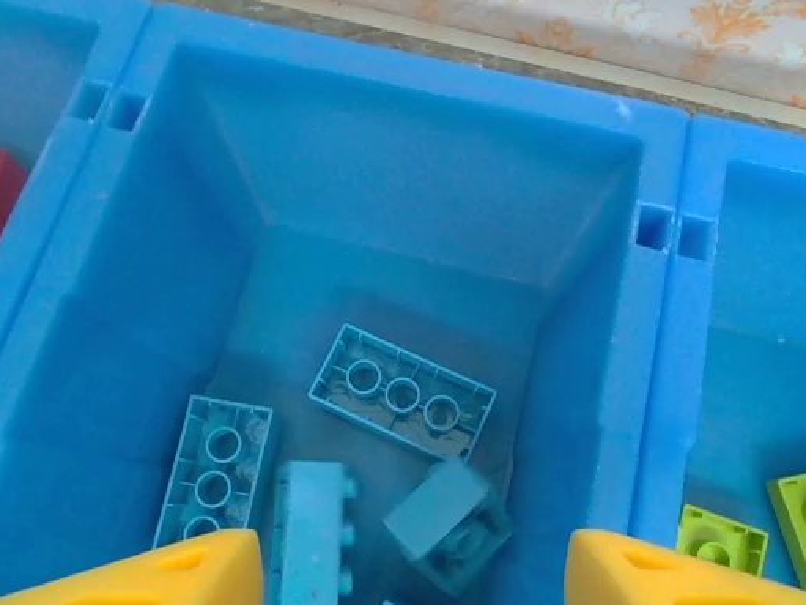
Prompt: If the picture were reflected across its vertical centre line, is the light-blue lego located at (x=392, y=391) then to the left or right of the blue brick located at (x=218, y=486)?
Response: left

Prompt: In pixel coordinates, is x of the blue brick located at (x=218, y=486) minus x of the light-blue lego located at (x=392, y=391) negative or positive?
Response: negative

